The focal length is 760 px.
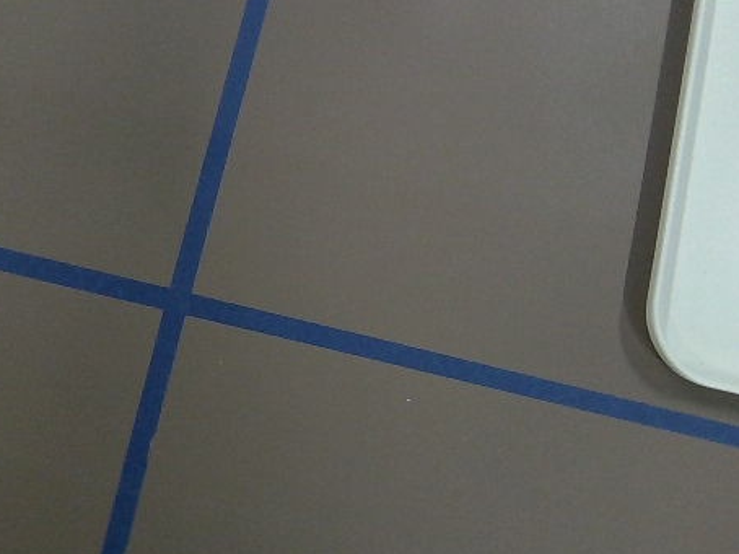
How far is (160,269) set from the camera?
0.340 m

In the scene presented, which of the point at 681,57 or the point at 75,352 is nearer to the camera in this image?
the point at 75,352

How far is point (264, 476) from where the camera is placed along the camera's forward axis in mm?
336

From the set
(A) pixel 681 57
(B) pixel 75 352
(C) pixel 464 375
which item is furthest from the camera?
(A) pixel 681 57

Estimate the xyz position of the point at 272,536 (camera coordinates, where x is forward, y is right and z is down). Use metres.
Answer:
(0.334, -0.043, 0.114)

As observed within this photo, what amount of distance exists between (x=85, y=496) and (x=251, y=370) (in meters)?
0.088

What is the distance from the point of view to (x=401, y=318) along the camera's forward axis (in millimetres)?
355

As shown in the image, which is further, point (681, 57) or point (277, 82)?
point (681, 57)

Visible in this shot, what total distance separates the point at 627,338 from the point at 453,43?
167mm

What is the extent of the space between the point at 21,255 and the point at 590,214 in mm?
267

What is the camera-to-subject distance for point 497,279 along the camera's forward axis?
36.4 cm

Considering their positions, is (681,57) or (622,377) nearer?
(622,377)

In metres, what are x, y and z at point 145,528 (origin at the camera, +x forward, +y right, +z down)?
(0.326, -0.097, 0.109)

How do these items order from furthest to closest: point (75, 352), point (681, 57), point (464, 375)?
point (681, 57)
point (464, 375)
point (75, 352)

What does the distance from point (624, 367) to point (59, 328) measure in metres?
0.263

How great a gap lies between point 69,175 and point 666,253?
0.285 meters

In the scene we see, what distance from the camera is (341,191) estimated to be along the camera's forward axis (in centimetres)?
35.8

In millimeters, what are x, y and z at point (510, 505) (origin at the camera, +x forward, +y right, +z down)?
(352, 65, 105)

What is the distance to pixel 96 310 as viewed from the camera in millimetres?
334

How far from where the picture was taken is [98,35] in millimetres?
349

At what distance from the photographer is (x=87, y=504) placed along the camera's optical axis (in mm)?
323

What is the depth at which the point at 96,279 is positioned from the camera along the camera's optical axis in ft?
1.100

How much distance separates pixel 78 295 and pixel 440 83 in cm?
19.8
